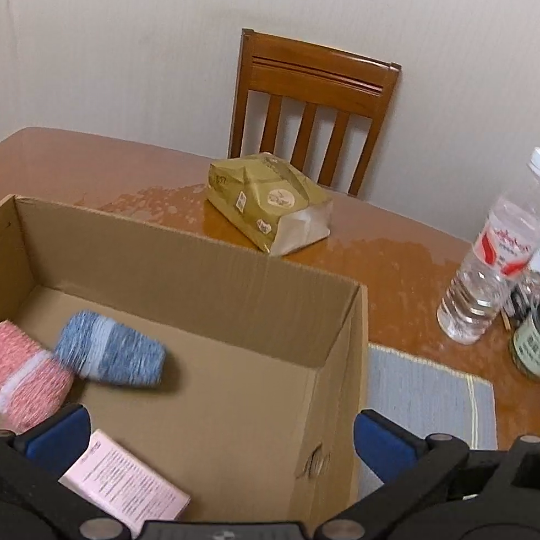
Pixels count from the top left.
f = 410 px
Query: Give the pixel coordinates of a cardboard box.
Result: (104,247)
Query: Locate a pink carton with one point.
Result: (126,484)
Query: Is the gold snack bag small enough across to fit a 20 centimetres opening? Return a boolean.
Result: True
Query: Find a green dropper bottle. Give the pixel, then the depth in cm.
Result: Can't see any green dropper bottle.
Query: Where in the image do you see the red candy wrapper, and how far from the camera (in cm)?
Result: Not visible.
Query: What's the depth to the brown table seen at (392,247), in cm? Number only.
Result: 48.4
